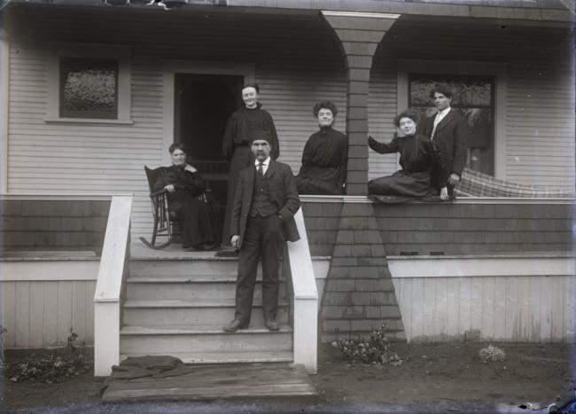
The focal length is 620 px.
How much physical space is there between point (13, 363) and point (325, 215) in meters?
3.75

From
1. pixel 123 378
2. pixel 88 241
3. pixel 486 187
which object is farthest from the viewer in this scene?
pixel 486 187

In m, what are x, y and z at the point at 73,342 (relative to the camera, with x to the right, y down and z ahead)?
(-2.39, 1.51, 6.88)

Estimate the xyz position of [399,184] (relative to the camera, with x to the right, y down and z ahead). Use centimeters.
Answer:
(134, -27, 746)

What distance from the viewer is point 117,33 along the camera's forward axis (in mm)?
9047

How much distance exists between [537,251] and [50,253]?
5.90m

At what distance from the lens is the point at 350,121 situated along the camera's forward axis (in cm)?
757

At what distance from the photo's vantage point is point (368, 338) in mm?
7113

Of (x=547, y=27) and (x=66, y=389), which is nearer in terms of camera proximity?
(x=66, y=389)

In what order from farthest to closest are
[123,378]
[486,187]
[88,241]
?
1. [486,187]
2. [88,241]
3. [123,378]

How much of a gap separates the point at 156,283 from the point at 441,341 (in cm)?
352

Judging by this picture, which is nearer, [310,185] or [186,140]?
[310,185]

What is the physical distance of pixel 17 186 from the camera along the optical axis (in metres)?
8.94

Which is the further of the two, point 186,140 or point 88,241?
point 186,140

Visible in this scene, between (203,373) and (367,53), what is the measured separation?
4269 millimetres

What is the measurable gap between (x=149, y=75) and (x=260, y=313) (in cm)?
445

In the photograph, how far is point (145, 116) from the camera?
9172mm

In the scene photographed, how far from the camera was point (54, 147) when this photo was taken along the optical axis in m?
9.00

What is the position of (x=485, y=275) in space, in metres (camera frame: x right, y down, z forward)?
(2.44, 0.85, 7.67)

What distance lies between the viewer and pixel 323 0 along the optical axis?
291 inches

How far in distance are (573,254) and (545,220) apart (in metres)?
0.57

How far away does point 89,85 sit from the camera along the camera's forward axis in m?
9.11

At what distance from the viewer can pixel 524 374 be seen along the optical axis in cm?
640
